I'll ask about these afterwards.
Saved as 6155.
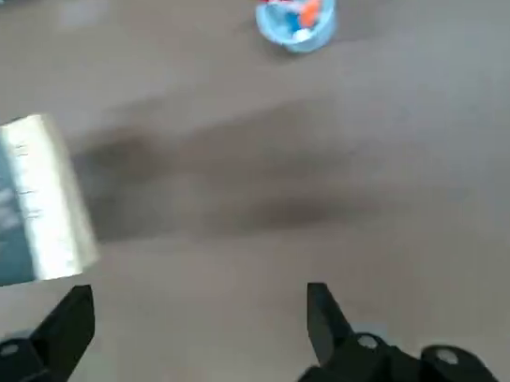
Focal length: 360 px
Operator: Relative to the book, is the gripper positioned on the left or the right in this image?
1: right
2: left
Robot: 1
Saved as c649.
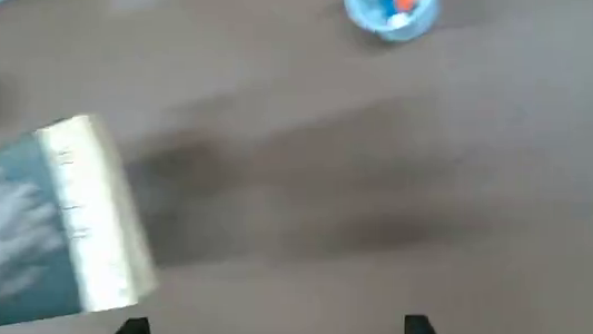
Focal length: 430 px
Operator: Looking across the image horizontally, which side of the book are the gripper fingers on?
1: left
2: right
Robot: 2
